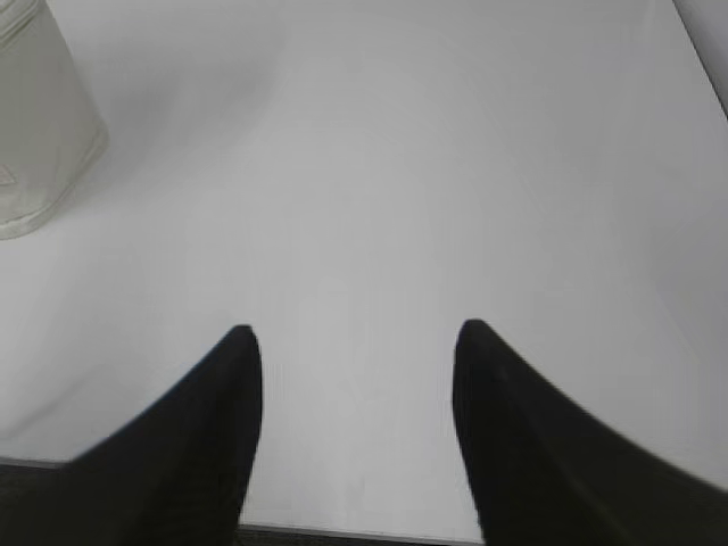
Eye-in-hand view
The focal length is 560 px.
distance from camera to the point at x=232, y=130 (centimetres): 47.5
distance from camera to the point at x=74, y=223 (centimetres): 41.6
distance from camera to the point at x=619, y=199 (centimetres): 42.7
